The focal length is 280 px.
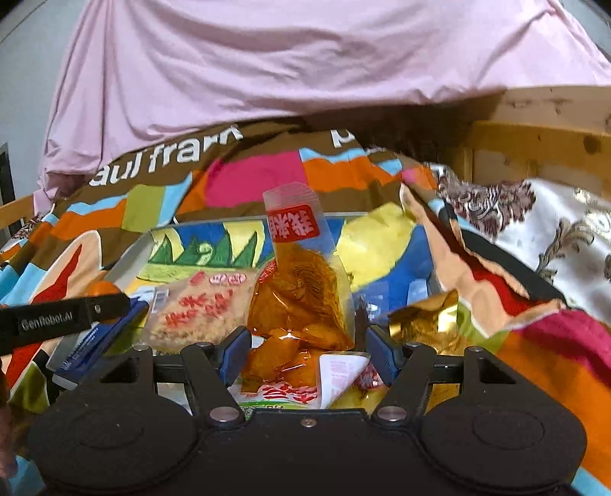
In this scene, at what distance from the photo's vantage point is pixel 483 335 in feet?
0.578

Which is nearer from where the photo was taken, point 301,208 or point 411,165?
point 301,208

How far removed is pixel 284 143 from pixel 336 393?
1.341ft

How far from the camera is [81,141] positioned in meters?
0.537

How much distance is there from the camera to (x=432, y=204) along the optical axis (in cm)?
30.9

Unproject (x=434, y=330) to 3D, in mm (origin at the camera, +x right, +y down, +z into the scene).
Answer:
(78, 42, 164)

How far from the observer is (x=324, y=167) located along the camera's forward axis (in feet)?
1.280

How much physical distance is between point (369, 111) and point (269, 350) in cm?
59.6

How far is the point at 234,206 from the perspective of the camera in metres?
0.367

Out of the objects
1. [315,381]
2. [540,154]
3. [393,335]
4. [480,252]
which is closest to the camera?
[315,381]

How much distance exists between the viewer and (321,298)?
0.407 feet

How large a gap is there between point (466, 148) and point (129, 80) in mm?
843

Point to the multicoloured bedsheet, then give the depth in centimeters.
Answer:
(260, 176), 38.9 centimeters

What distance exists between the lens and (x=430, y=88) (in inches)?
15.46

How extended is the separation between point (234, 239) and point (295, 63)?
35.5 centimetres

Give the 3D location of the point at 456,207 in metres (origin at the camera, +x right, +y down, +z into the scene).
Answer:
(0.191, -0.073, 0.331)

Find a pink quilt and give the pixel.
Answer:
(267, 69)

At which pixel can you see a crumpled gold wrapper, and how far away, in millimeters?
[428, 324], 170 millimeters

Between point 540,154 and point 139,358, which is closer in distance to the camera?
point 139,358

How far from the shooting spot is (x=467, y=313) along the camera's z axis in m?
0.191
